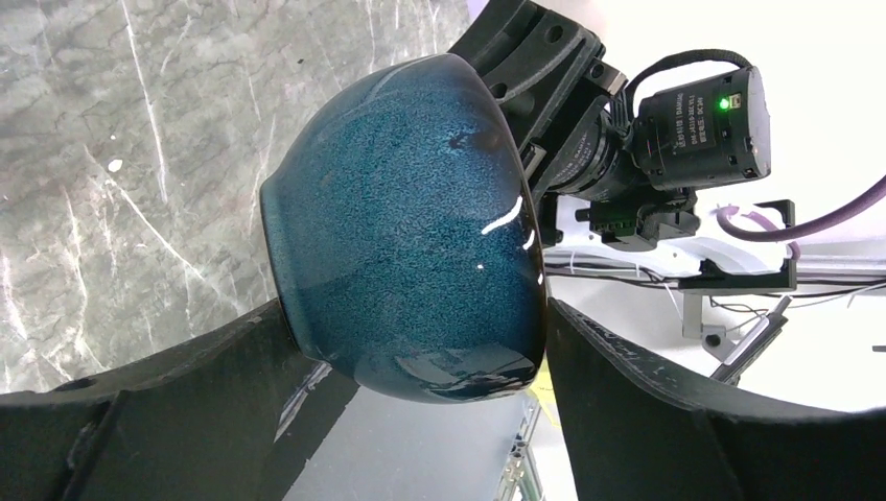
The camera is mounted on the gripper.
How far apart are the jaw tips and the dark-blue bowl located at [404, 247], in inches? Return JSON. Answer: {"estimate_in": 1.7}
